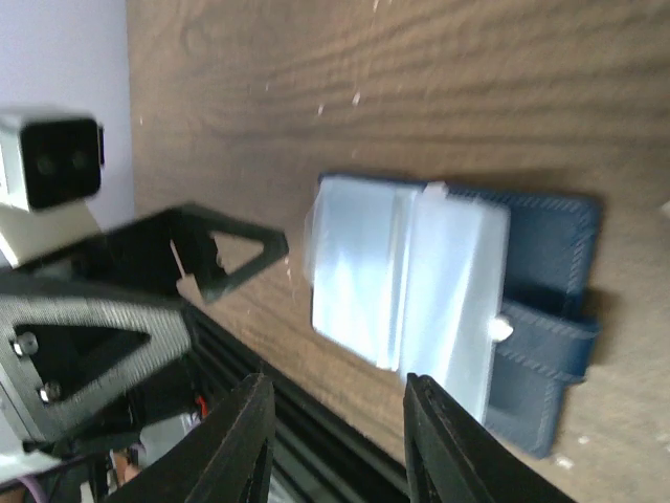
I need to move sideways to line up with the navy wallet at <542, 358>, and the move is 2.8 inches right.
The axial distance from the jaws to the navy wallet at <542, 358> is 1.7 inches.
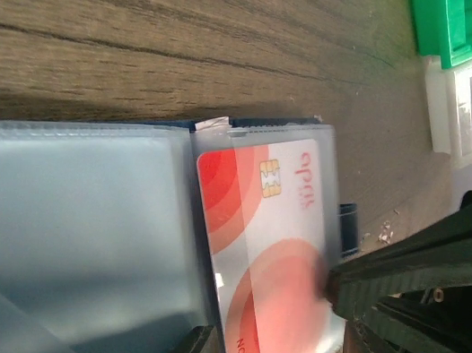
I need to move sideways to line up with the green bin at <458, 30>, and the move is 6.6 inches right.
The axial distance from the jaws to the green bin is 11.7 inches.
